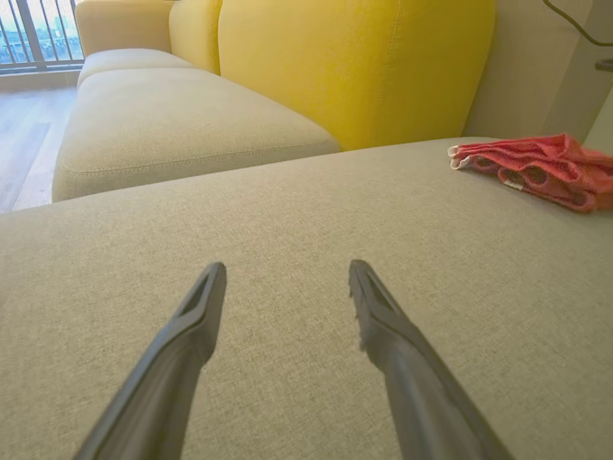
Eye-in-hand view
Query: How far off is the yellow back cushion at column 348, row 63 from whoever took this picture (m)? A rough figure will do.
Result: 0.69
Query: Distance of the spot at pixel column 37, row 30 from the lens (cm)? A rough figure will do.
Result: 274
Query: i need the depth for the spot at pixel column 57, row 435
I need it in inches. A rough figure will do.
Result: 5
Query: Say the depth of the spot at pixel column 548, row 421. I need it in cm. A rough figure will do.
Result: 16
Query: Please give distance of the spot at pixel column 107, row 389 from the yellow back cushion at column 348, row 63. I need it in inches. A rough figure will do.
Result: 28
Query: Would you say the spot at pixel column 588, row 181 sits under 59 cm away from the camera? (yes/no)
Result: yes
